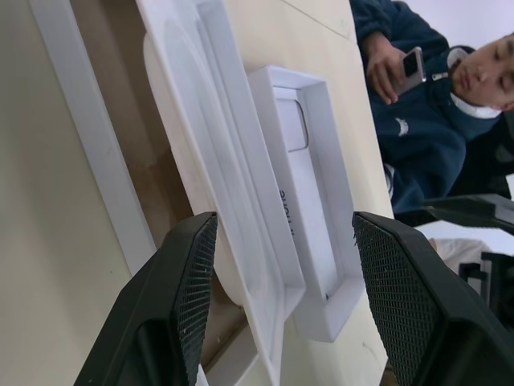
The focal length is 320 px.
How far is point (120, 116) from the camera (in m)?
0.13
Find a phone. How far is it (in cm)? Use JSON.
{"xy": [413, 62], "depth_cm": 66.6}
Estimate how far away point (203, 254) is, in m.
0.09
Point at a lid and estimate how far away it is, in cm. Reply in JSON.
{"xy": [263, 244], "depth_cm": 18.5}
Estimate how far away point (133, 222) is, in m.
0.13
